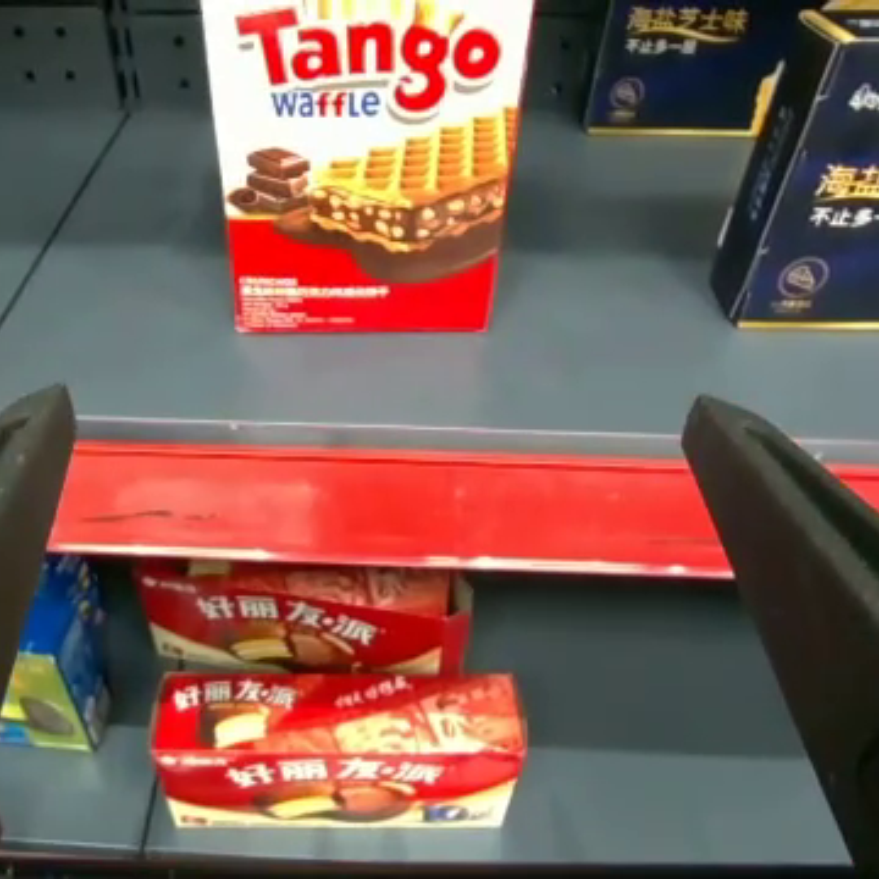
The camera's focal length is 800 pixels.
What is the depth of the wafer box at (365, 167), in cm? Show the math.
True span ≈ 9.6 cm
Endpoints: (220, 167), (513, 167)
Apparent span = 513 − 220 = 293 px
Distance = focal length × true span ÷ apparent span = 800 × 9.6 ÷ 293 = 26.2 cm
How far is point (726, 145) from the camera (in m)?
0.43
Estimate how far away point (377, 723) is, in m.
0.50
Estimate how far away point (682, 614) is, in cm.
66.3
